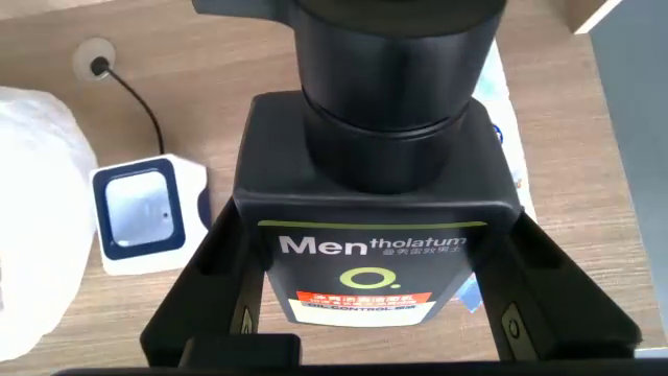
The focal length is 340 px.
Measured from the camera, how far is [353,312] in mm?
131

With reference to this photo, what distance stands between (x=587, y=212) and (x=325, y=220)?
0.410 meters

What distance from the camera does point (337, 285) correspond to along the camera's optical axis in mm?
110

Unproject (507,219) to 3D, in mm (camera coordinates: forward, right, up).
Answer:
(81, 41, -8)

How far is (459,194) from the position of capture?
78mm

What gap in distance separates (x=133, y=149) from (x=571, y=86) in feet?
1.740

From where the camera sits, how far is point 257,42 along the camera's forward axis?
437mm

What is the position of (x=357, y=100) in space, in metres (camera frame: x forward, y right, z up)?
(0.061, 0.004, 0.015)

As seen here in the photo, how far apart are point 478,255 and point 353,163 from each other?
48 millimetres

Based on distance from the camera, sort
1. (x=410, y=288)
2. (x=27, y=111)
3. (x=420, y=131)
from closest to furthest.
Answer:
(x=420, y=131) < (x=410, y=288) < (x=27, y=111)

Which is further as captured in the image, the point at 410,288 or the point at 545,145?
the point at 545,145

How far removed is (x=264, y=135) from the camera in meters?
0.088

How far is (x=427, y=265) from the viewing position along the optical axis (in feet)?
0.324

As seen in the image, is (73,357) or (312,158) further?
(73,357)

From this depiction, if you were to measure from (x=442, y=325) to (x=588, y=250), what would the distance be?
0.592ft

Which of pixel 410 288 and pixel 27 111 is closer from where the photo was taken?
pixel 410 288

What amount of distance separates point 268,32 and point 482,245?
42.6 centimetres

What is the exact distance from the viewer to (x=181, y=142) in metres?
0.416

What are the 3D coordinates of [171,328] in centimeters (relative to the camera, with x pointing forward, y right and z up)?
(6.8, -3.3, -2.8)

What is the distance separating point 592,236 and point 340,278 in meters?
0.389

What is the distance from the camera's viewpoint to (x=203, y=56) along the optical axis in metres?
0.442

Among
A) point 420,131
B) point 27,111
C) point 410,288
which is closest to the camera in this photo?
point 420,131

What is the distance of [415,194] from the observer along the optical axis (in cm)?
7.8
